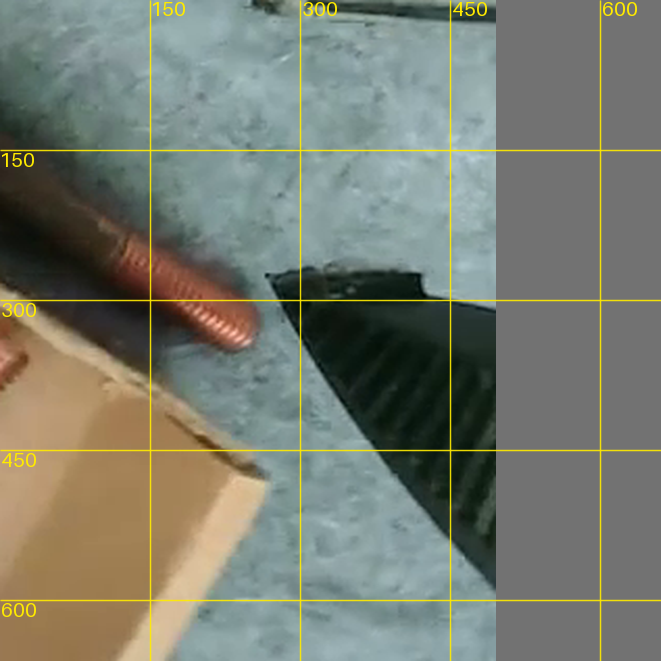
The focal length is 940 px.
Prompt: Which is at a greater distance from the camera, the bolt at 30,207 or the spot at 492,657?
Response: the spot at 492,657

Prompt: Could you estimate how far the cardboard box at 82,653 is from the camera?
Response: 0.13 metres

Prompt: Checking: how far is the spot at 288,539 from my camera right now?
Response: 0.17 metres

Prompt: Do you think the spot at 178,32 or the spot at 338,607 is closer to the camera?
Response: the spot at 178,32

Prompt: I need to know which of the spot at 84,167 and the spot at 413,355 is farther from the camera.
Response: the spot at 84,167

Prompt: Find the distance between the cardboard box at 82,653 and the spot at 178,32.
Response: 0.09 metres

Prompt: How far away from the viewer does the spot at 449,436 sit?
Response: 0.10 metres

